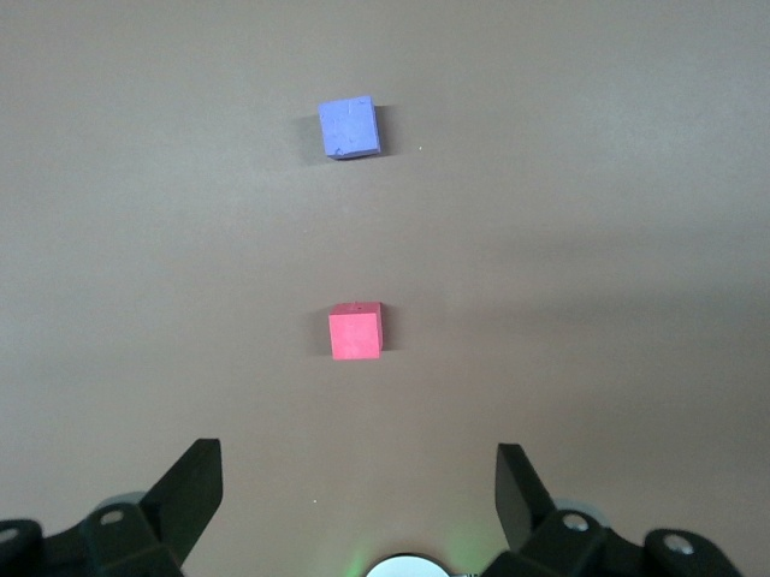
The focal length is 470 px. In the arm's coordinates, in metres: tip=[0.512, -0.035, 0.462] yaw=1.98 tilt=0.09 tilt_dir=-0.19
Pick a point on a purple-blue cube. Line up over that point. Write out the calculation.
Purple-blue cube: pixel (348, 129)
Going straight down, the gripper lands at: (399, 282)
Gap right in the image ≈ -0.054 m
Gap up in the image ≈ 0.188 m
Image right, in the arm's axes = (cos(yaw), sin(yaw)) = (cos(1.98), sin(1.98)) = (-0.398, 0.917)
Image up, in the arm's axes = (-sin(yaw), cos(yaw)) = (-0.917, -0.398)
Move = gap right × image right + gap up × image up = -0.054 × (-0.398, 0.917) + 0.188 × (-0.917, -0.398) = (-0.151, -0.124) m
Goal = tip + move = (0.512, -0.035) + (-0.151, -0.124) = (0.361, -0.159) m
Distance to move = √((-0.151)² + (-0.124)²) = 0.195 m
Lined up already (within 0.02 m)? 0.195 ≥ 0.02, so no
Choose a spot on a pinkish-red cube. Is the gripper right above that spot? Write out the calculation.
Pinkish-red cube: pixel (356, 331)
Going straight down, the gripper lands at: (399, 282)
Gap right in the image ≈ -0.052 m
Gap up in the image ≈ -0.050 m
Image right, in the arm's axes = (cos(yaw), sin(yaw)) = (cos(1.98), sin(1.98)) = (-0.398, 0.917)
Image up, in the arm's axes = (-sin(yaw), cos(yaw)) = (-0.917, -0.398)
Move = gap right × image right + gap up × image up = -0.052 × (-0.398, 0.917) + (-0.050) × (-0.917, -0.398) = (0.067, -0.028) m
Goal = tip + move = (0.512, -0.035) + (0.067, -0.028) = (0.579, -0.063) m
Distance to move = √(0.067² + (-0.028)²) = 0.073 m
Lined up (within 0.02 m)? 0.073 ≥ 0.02, so no
